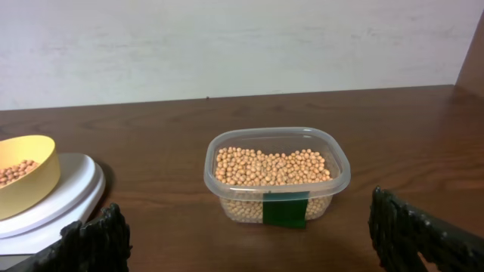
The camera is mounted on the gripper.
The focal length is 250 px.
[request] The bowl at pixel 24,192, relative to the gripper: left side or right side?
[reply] left
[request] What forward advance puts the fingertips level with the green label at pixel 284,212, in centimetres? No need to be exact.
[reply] 14 centimetres
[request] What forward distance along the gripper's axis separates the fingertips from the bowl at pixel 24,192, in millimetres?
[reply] 137 millimetres
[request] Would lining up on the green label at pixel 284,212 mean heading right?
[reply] yes
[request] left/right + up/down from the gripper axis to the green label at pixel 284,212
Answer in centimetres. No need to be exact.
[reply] right 5 centimetres, down 12 centimetres
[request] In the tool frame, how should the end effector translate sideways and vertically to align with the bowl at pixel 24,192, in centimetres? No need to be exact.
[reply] left 23 centimetres, down 9 centimetres
